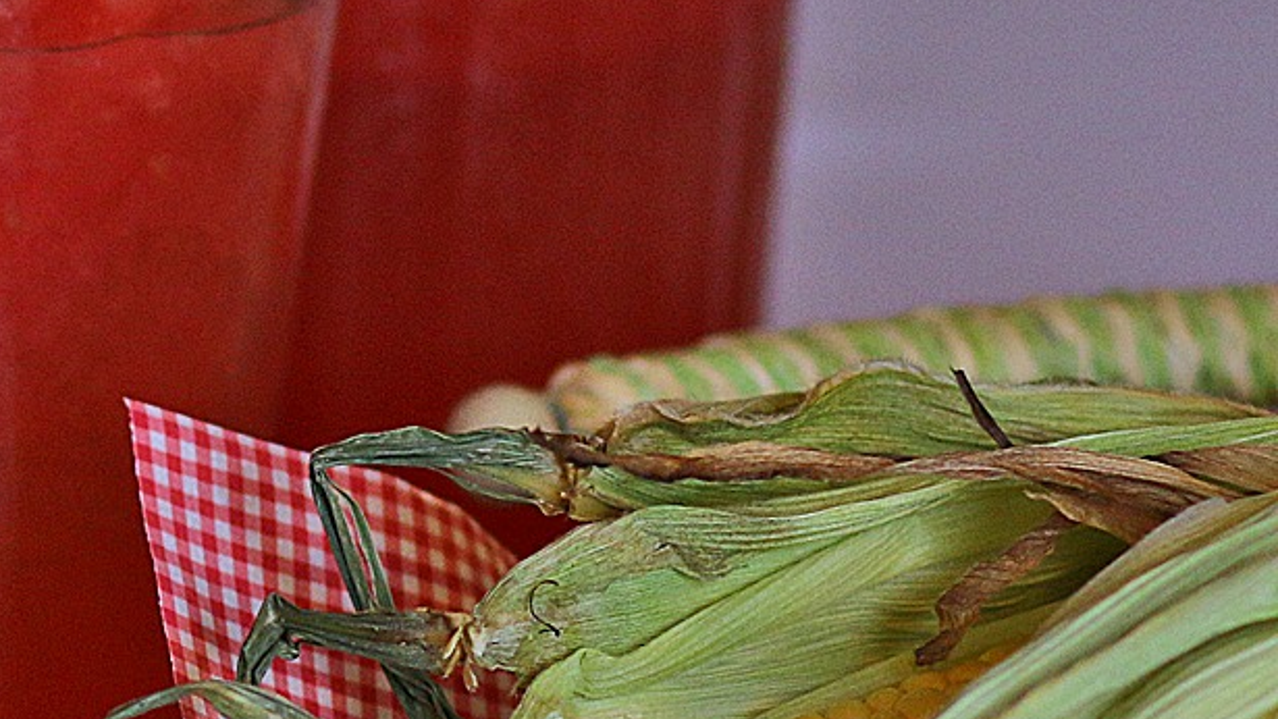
**Question:** From where this photo was taken, how far away is the red gingham checkered cloth?
A) 55.1 cm
B) 30.2 cm
**Answer:** A

**Question:** How much distance separates the camera from the surface at (520, 183)?
A) 67.8 cm
B) 113.9 cm
**Answer:** A

**Question:** How far is it from the red gingham checkered cloth near (281, 549) over to the surface at (177, 28)?
A) 10.7 cm
B) 3.2 cm
C) 5.9 cm
**Answer:** C

**Question:** How far is the surface at (520, 183) away from the surface at (206, 98)?
A) 12.4 cm
B) 23.8 cm
**Answer:** A

